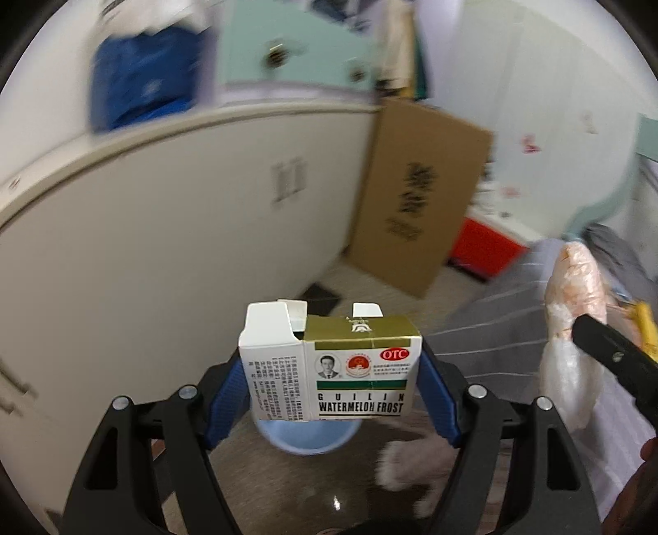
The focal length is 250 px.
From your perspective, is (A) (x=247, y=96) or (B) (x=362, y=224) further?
(B) (x=362, y=224)

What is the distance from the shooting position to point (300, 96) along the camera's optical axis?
1.970 ft

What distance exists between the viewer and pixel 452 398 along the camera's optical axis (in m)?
0.068

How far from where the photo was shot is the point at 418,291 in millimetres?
1175

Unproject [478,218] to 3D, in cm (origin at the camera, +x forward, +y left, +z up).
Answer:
(118.0, -79.9, 30.2)

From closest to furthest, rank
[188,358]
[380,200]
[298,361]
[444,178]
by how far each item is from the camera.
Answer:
[298,361], [188,358], [444,178], [380,200]

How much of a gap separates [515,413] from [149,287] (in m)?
0.500

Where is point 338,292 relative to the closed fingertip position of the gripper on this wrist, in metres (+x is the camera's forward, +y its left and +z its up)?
(1.019, -0.036, -0.045)

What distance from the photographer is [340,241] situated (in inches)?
46.10

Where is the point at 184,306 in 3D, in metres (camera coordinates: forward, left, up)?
(0.475, 0.314, -0.068)

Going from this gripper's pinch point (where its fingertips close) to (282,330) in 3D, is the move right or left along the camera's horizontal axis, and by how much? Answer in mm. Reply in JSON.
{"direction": "left", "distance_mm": 19}

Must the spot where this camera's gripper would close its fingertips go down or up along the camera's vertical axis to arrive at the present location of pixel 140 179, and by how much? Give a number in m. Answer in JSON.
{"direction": "up", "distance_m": 0.173}

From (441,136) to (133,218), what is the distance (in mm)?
923

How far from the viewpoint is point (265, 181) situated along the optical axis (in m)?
0.533

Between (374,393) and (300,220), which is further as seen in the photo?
(300,220)

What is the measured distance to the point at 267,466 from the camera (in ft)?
1.907

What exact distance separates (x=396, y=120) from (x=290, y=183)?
510mm

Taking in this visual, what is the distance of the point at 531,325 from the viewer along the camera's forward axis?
20.7 cm

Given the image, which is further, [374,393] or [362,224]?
[362,224]

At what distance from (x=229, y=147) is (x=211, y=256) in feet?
0.748

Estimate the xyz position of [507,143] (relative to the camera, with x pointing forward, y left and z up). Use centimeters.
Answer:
(109.5, -106.3, 78.7)

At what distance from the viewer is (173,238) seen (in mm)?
383

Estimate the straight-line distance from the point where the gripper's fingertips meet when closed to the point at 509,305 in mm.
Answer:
263

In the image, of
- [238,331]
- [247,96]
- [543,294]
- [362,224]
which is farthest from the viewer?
[362,224]

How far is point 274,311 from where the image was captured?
102 millimetres

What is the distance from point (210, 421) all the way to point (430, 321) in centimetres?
116.6

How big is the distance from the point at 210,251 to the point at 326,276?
0.765 metres
